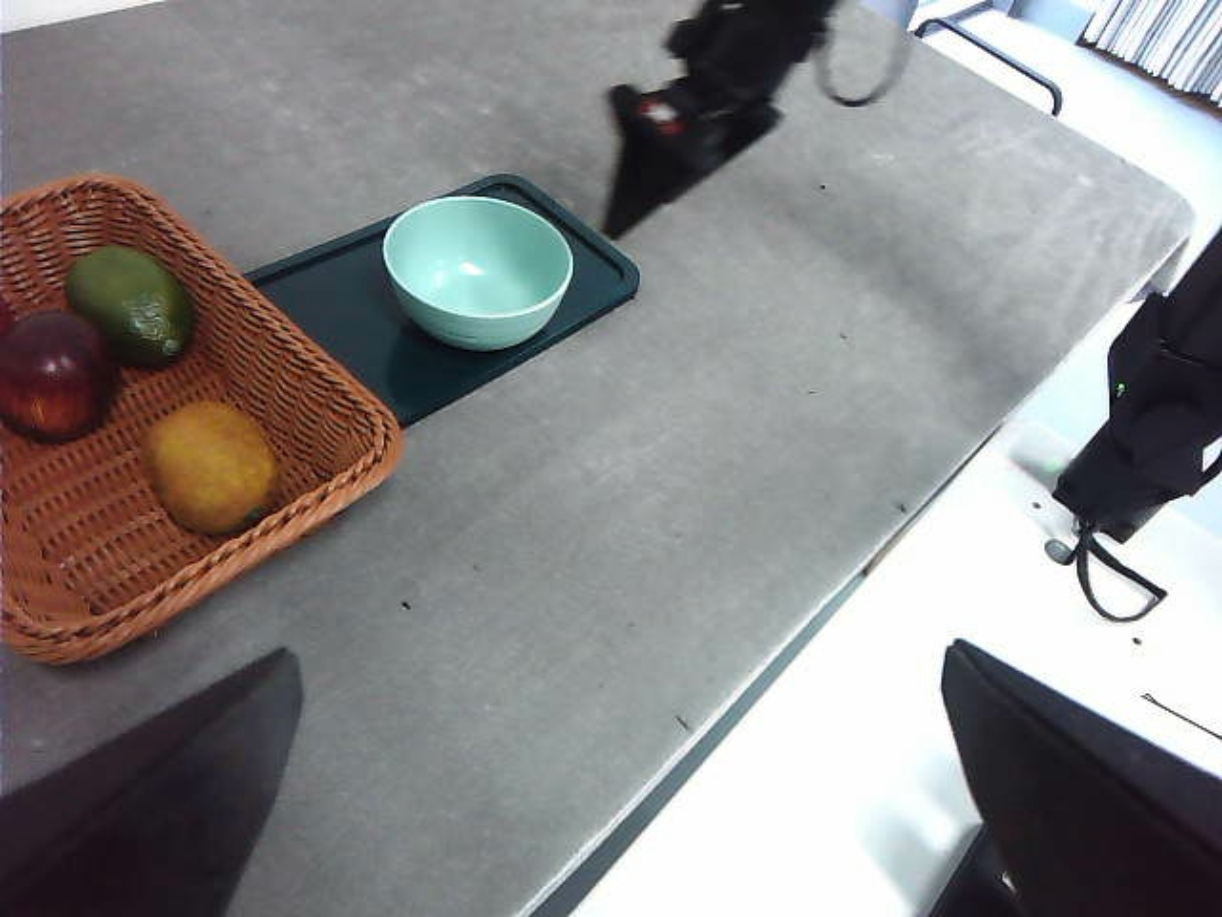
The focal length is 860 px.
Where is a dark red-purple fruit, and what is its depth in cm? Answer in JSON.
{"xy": [54, 373], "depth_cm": 43.9}
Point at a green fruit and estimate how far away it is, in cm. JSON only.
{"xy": [130, 306], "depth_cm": 47.7}
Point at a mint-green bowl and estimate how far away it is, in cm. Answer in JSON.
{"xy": [478, 270], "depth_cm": 61.9}
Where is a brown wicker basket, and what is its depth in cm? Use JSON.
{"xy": [327, 394], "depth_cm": 46.6}
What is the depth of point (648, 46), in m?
0.90
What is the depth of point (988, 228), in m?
0.80
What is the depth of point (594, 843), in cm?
40.6
